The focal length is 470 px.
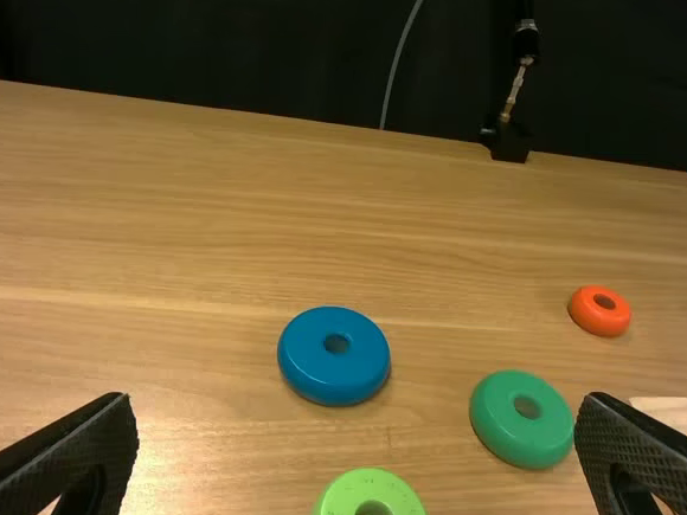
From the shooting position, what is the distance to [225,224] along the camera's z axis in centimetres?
38.3

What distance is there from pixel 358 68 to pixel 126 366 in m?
0.53

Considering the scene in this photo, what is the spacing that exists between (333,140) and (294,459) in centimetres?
40.2

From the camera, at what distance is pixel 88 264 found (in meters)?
0.32

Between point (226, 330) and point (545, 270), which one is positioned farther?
point (545, 270)

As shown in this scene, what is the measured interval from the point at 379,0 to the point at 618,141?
0.44 meters

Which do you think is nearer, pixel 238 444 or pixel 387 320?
pixel 238 444

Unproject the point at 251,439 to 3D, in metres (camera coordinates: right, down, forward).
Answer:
(-0.047, 0.094, 0.236)

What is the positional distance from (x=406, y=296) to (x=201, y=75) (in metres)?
0.49

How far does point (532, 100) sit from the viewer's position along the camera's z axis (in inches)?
27.58

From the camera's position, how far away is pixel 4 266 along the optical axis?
1.002 feet

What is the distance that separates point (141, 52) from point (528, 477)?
2.205 ft

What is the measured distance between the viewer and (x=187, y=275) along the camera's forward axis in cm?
32.7

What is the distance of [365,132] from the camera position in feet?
1.92

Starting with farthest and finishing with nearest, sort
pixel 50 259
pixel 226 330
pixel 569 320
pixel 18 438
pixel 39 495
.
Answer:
1. pixel 569 320
2. pixel 50 259
3. pixel 226 330
4. pixel 18 438
5. pixel 39 495

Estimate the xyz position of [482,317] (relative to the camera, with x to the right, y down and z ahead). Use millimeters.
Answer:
(103, 45, 340)

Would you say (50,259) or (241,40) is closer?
(50,259)

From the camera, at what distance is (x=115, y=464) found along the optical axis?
7.4 centimetres

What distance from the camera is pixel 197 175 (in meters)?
0.44

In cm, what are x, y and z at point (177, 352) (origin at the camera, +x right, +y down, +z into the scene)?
(-9.8, 5.6, 27.3)

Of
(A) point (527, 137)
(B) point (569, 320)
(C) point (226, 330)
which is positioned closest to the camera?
(C) point (226, 330)

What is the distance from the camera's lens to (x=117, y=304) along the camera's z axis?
295 millimetres
